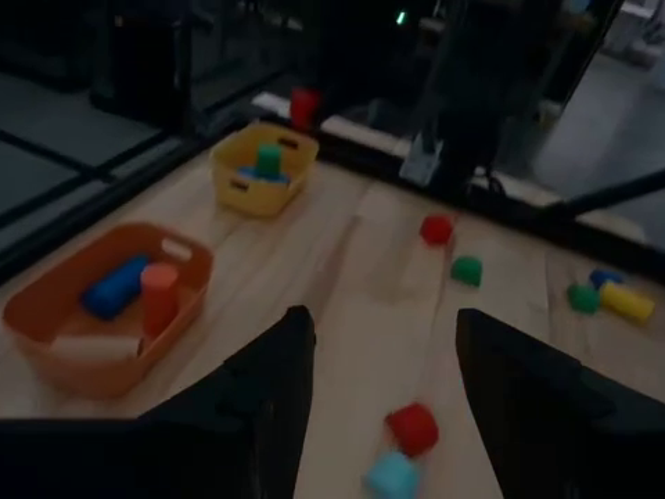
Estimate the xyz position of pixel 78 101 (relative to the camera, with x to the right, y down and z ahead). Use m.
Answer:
(-1.421, -0.826, 2.560)

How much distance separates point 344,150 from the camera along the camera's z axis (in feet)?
2.45

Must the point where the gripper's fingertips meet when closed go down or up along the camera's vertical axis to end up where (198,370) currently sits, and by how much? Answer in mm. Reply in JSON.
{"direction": "down", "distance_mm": 84}

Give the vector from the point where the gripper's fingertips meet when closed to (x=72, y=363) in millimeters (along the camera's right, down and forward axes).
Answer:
(-194, 59, 205)

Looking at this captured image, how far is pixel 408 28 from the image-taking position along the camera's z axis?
434mm

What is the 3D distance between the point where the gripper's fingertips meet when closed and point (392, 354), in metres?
0.35

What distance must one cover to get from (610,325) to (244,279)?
1.502ft

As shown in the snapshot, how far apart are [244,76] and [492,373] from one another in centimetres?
355.9

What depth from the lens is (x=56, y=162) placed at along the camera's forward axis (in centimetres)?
208.0

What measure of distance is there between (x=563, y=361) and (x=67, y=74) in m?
3.11

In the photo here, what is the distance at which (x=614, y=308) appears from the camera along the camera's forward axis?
578mm

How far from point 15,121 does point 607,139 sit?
3.95m

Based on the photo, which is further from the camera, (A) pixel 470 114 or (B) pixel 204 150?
(B) pixel 204 150

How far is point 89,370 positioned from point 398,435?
241 millimetres

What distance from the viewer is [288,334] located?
0.288 ft

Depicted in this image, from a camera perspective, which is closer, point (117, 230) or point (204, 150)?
point (117, 230)

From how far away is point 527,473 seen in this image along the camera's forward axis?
0.07 metres

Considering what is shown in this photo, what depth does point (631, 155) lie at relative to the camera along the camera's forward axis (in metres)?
3.28

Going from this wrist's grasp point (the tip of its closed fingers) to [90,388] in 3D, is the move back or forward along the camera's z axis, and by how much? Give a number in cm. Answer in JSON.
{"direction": "forward", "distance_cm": 22.8}

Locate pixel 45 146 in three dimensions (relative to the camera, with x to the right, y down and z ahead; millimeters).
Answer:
(-1359, -488, 2167)

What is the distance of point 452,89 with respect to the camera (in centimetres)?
62.7

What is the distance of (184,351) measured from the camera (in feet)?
1.32

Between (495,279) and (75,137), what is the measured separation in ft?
7.68

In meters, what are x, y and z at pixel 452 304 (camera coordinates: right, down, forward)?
(0.142, 0.065, 0.523)

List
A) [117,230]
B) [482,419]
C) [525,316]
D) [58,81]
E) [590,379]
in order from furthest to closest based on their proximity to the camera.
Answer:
[58,81] > [525,316] > [117,230] > [482,419] > [590,379]

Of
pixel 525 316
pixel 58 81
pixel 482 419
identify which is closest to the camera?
pixel 482 419
